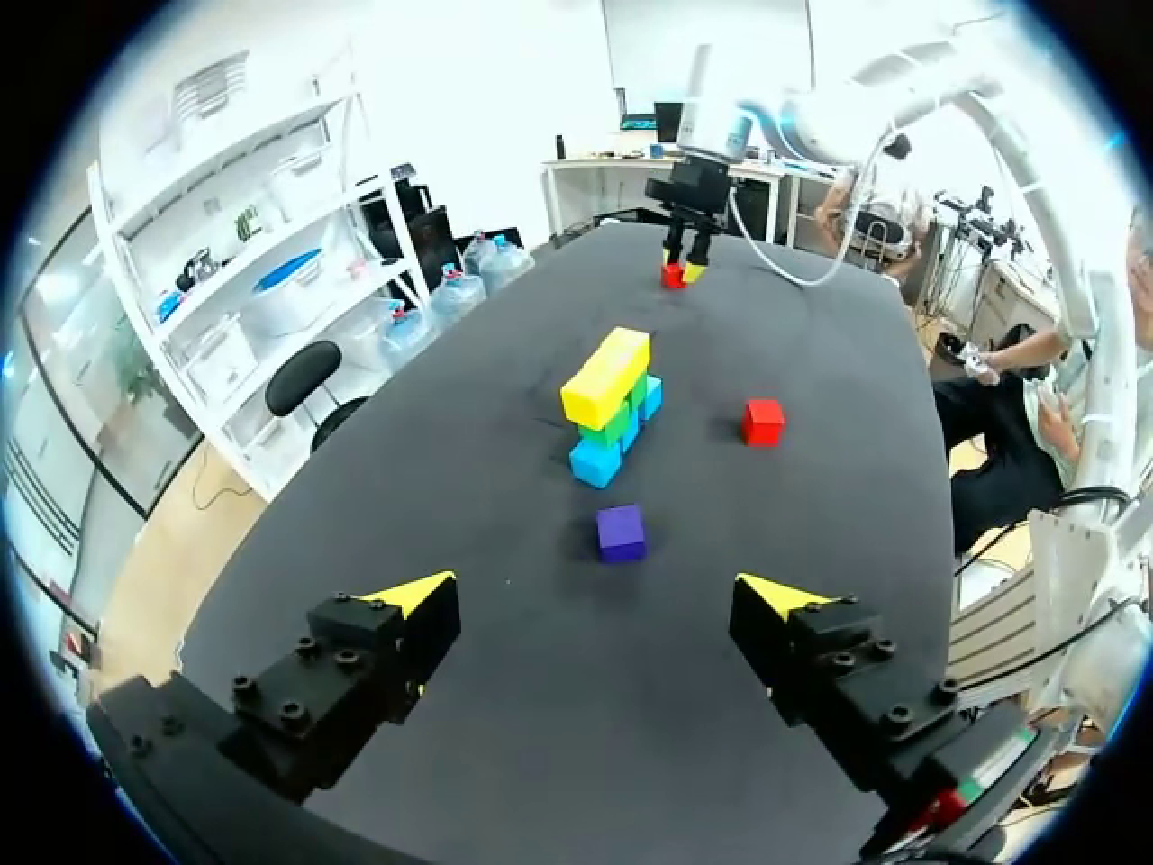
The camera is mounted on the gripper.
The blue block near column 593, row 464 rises 3.1 cm from the table.
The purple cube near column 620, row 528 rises 2.9 cm from the table.
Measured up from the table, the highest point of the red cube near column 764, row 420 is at 3.0 cm.
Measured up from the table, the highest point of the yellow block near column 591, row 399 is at 9.0 cm.
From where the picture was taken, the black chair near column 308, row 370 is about 94.1 cm away.
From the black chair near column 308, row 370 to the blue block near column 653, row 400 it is 113.8 cm.
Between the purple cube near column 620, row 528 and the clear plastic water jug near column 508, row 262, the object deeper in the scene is the clear plastic water jug.
